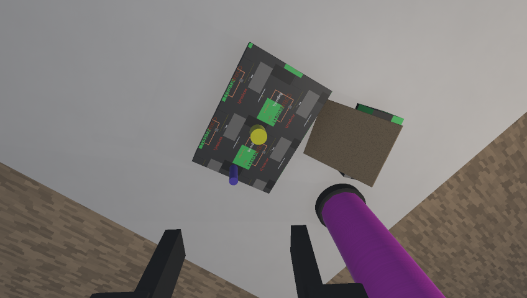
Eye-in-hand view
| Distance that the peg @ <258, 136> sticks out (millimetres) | 22 |
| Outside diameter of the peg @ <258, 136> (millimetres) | 23 |
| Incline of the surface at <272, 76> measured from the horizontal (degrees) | 0 |
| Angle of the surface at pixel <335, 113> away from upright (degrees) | 47 |
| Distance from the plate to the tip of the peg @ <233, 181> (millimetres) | 41 |
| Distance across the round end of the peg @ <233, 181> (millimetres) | 12 |
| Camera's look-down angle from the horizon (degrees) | 68 |
